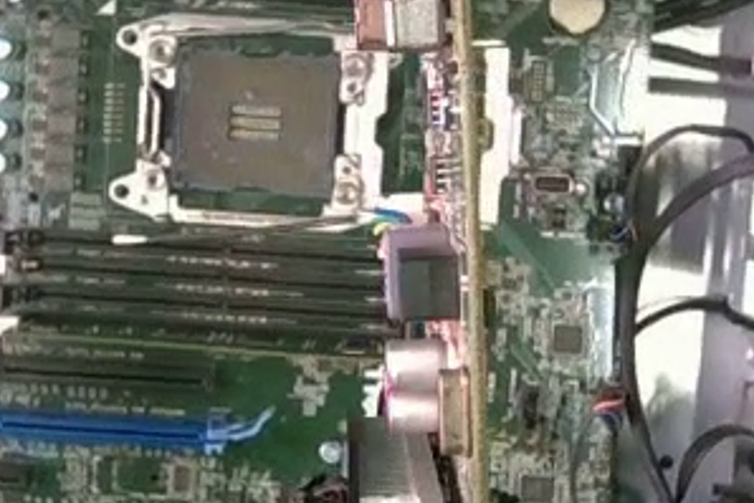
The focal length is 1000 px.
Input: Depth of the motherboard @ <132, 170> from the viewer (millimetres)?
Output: 363 mm
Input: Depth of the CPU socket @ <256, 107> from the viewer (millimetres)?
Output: 361 mm
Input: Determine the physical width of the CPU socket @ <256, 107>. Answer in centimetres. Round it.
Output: 8 cm
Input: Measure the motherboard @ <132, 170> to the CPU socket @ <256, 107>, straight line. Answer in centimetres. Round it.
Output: 5 cm
